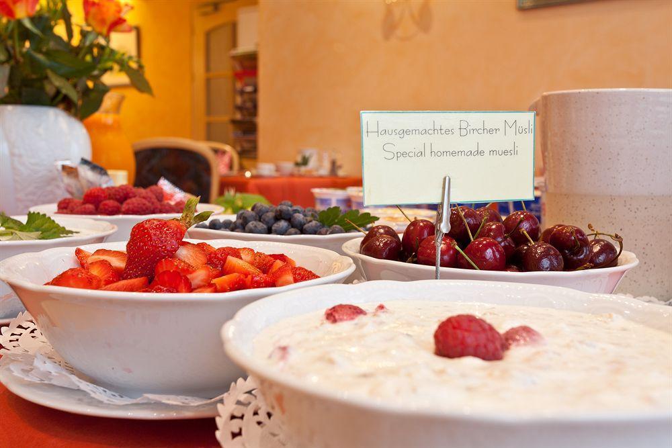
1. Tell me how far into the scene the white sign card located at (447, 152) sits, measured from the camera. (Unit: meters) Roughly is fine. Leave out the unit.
0.57
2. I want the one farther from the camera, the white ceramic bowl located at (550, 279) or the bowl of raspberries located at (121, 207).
bowl of raspberries
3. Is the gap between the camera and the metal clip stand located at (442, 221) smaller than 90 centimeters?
yes
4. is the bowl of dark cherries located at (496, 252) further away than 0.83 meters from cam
no
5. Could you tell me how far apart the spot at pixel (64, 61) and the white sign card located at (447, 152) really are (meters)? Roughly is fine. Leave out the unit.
0.66
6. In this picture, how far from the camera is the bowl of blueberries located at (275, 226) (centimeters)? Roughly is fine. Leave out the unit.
70
